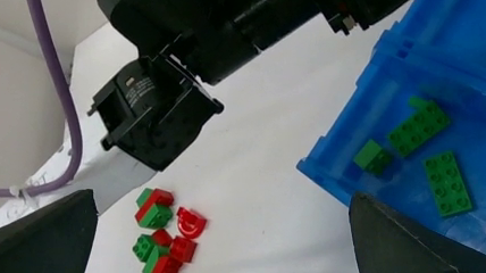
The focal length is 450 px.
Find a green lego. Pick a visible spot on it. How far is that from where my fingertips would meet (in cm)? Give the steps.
Where the fingertips would meet: pixel (220, 202), depth ~ 14.9 cm
Green lego: pixel (451, 196), depth ~ 44.3 cm
Ahead = object depth - fingertip depth = 44.3 - 14.9 = 29.4 cm
Right of the fingertips ~ 21.9 cm
Down from the fingertips ~ 3.2 cm
Straight-line distance = sqrt(ahead**2 + right**2 + down**2) = sqrt(29.4**2 + 21.9**2 + 3.2**2) = 36.8 cm
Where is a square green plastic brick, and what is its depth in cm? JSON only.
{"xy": [161, 250], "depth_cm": 67.6}
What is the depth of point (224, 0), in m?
0.311
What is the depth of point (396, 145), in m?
0.491
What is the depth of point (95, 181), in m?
0.349
